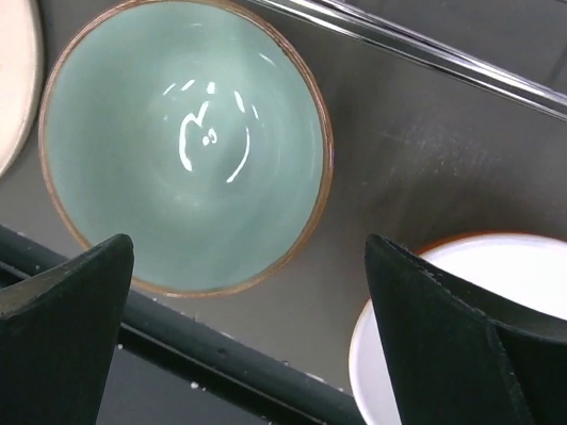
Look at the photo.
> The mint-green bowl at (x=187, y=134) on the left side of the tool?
yes
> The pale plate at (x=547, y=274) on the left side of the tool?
no
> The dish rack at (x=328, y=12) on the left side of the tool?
no
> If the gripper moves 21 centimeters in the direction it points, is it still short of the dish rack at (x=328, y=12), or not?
no
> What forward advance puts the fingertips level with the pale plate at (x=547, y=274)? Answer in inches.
0.4 inches
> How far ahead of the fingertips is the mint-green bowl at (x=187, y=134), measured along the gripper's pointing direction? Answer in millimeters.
71 millimeters
